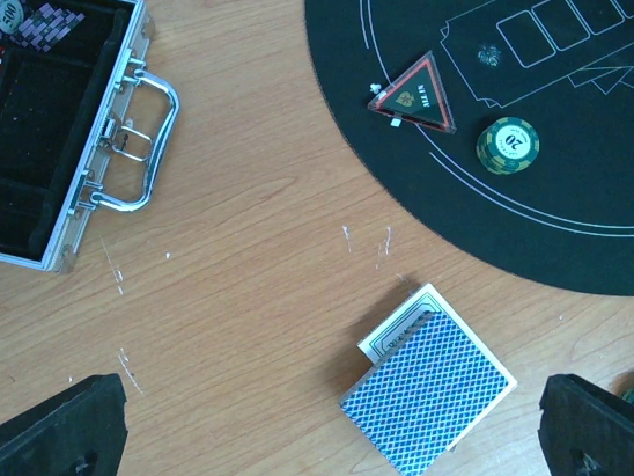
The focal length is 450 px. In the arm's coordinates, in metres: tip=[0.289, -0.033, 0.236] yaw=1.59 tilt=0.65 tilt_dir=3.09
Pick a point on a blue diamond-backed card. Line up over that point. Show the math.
Blue diamond-backed card: at (439, 381)
Where the gripper would land: (315, 358)
Offset right in the image ≈ 0.076 m
Offset up in the image ≈ -0.013 m
Image right, in the arm's axes = (cos(yaw), sin(yaw)) = (cos(1.59), sin(1.59)) = (-0.019, 1.000)
Image up, in the arm's axes = (-sin(yaw), cos(yaw)) = (-1.000, -0.019)
Move = offset right × image right + offset up × image up = 0.076 × (-0.019, 1.000) + (-0.013) × (-1.000, -0.019) = (0.012, 0.076) m
Goal = tip + move = (0.289, -0.033) + (0.012, 0.076) = (0.301, 0.043) m
Distance to move = √(0.012² + 0.076²) = 0.077 m
Lined up before moving (within 0.02 m)? 0.077 ≥ 0.02, so no
